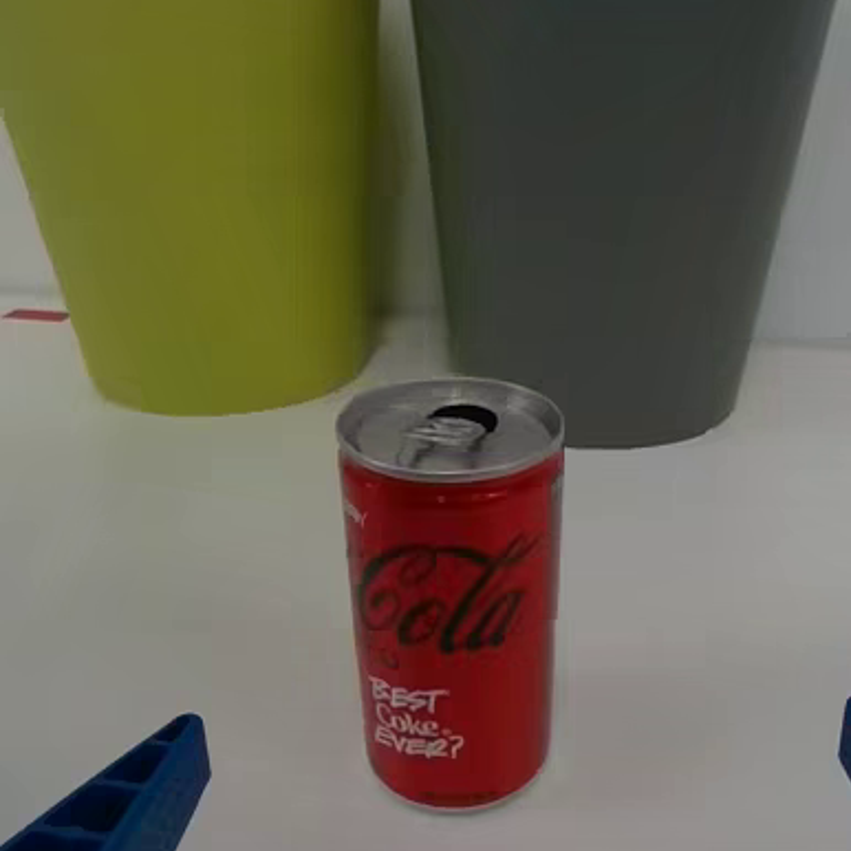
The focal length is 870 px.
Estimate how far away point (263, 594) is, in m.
0.314
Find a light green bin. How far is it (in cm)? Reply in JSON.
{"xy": [192, 133], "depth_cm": 37.6}
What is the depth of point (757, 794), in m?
0.237
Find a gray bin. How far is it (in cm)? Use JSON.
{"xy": [616, 133], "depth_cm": 34.7}
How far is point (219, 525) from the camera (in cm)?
35.7
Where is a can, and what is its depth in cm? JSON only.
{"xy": [450, 519], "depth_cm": 18.0}
